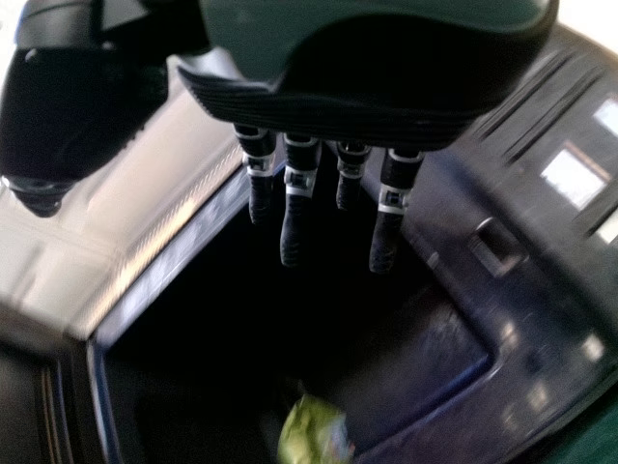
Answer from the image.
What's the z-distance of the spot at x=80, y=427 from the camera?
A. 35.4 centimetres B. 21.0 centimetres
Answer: B.
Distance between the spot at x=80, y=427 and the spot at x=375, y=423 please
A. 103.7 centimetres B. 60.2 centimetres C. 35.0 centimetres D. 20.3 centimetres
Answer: C.
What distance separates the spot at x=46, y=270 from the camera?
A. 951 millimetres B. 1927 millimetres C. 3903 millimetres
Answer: A.
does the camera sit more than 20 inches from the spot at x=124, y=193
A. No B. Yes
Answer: B.
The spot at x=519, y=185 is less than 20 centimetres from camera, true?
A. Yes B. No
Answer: A.
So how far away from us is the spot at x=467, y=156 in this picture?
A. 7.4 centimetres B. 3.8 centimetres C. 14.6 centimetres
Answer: C.
